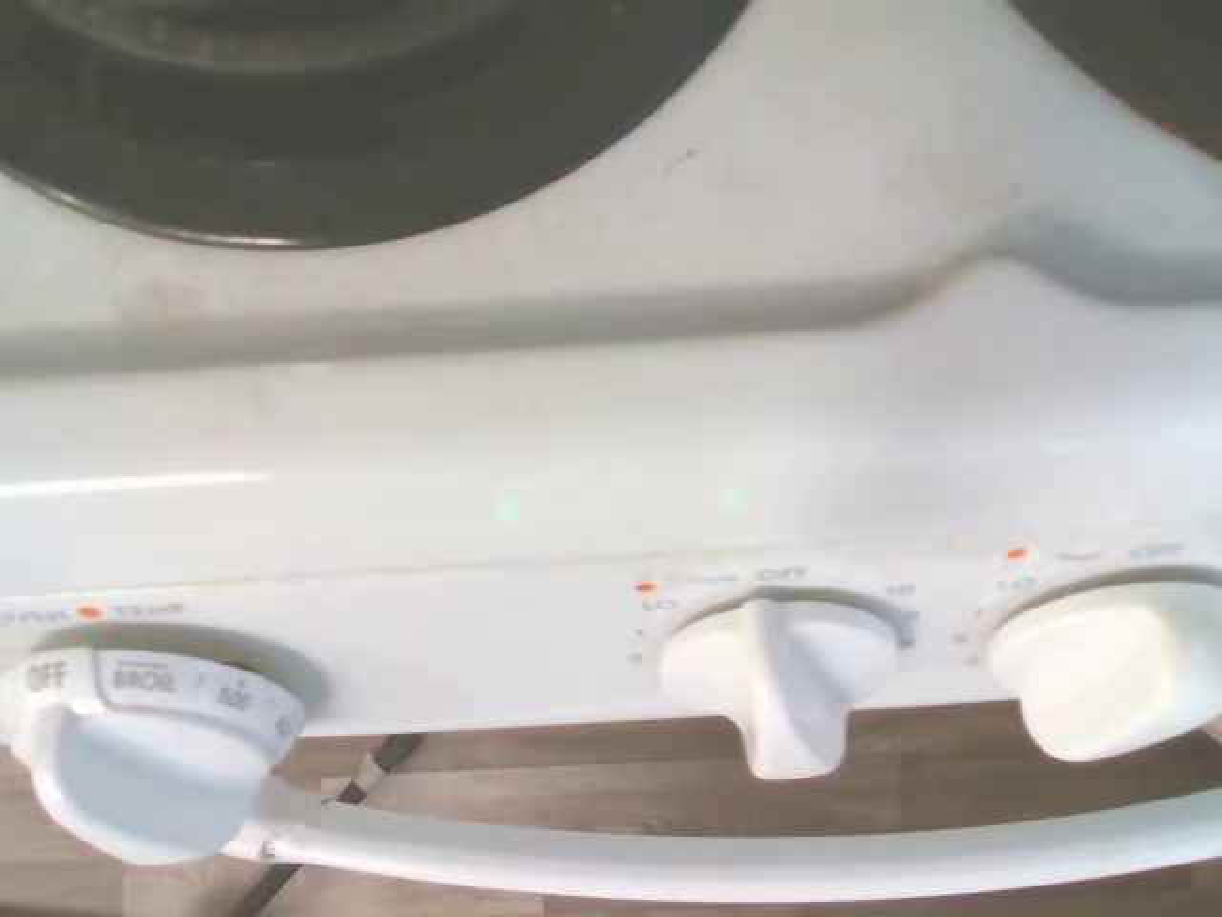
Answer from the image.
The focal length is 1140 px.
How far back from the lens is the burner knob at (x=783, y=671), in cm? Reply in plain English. The burner knob at (x=783, y=671) is at a depth of 21.8 cm.
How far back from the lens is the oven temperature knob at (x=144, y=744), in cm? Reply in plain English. The oven temperature knob at (x=144, y=744) is at a depth of 22.3 cm.
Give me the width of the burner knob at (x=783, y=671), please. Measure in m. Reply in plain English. Measured across, the burner knob at (x=783, y=671) comes to 0.043 m.
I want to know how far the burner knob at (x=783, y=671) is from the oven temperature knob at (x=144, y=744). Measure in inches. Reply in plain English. In the real scene, the burner knob at (x=783, y=671) and the oven temperature knob at (x=144, y=744) are separated by 4.9 in, point to point.
